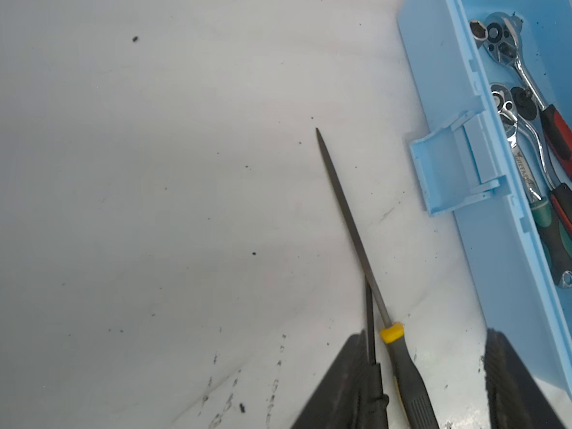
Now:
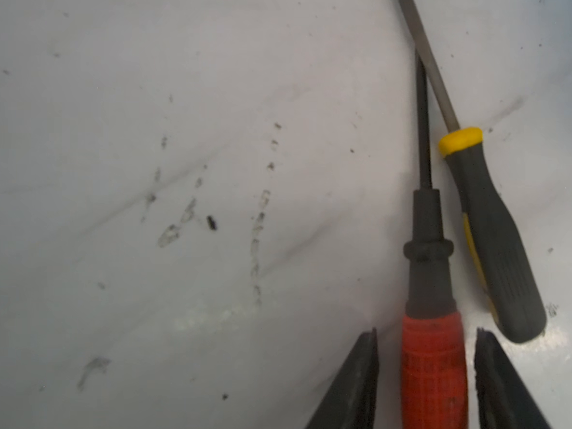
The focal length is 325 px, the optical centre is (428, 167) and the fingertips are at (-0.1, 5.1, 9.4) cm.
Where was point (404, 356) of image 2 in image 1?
out of view
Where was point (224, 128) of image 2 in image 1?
[252, 343]
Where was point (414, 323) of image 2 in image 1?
out of view
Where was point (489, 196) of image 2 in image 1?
[409, 366]
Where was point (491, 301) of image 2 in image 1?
out of view
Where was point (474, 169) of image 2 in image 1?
[400, 351]
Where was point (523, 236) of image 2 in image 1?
[427, 386]
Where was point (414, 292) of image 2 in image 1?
out of view
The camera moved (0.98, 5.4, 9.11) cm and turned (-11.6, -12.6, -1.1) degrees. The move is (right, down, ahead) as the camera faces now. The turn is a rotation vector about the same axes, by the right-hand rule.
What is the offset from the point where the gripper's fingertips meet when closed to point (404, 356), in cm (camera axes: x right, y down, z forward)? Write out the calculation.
Match in image 1: out of view, so can't triangulate
Depth by eye ≈ 9.0 cm
Right of the camera ≈ -0.7 cm
Down from the camera ≈ 4.9 cm
Offset = (right, down, depth) - fingertips = (-0.7, 4.9, 9.0) - (-0.1, 5.1, 9.4) = (-0.6, -0.2, -0.4) cm
If I closed now, would that point be between the fingertips? yes
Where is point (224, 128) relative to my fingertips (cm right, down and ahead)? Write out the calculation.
Match in image 1: (252, 343)
Lens distortion: small, but non-square pixels can throw off triangulation
Depth by eye ≈ 9.3 cm
Right of the camera = (x - centre x) × depth / focal length = (224 - 428) × 9.3 / 325 = -5.8 cm
Down from the camera = (y - centre y) × depth / focal length = (128 - 167) × 9.3 / 325 = -1.1 cm
Offset = (right, down, depth) - fingertips = (-5.8, -1.1, 9.3) - (-0.1, 5.1, 9.4) = (-5.7, -6.2, -0.1) cm
If I closed now, would that point be between the fingertips? no
